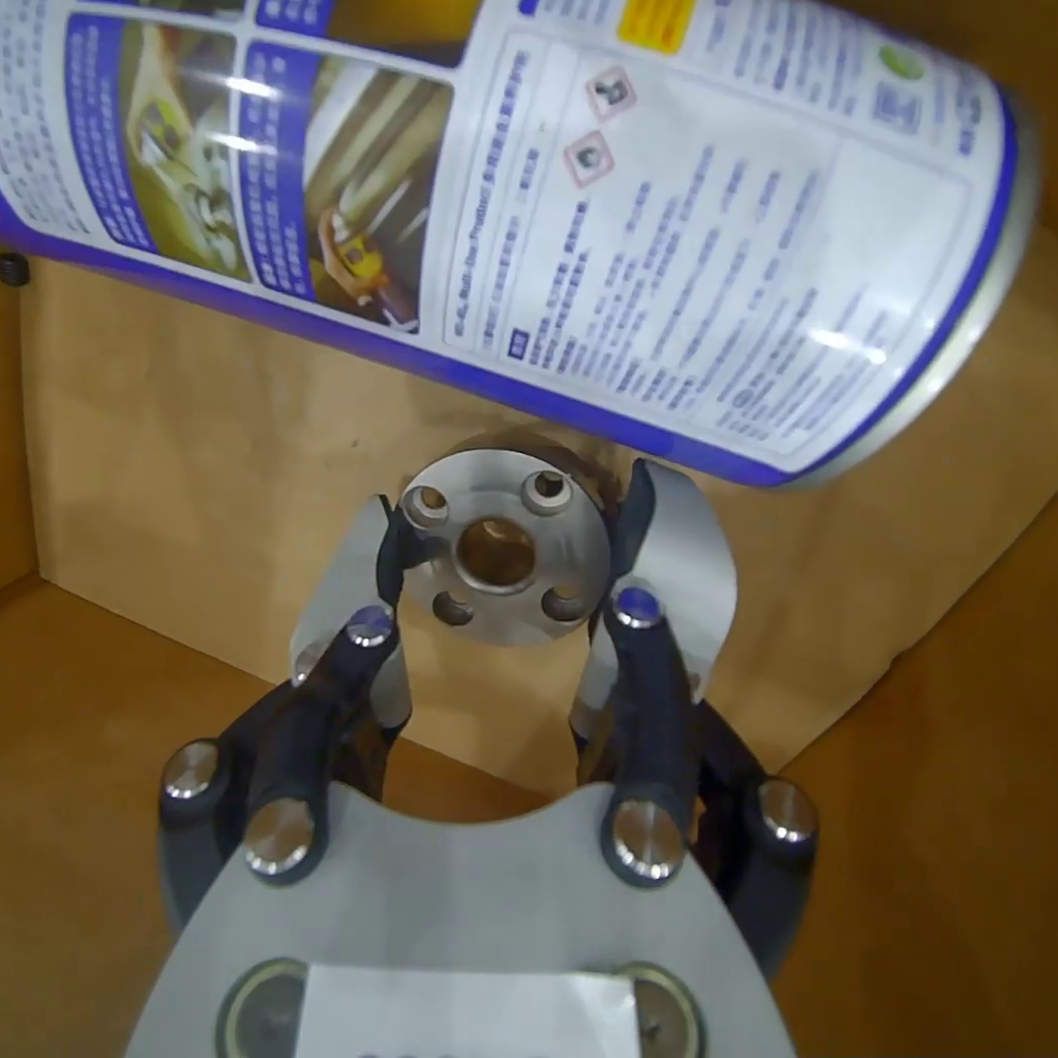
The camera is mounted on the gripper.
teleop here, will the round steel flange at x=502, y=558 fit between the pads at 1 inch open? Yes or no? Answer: no
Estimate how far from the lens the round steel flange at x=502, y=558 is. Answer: The camera is 11.0 centimeters from the round steel flange at x=502, y=558.
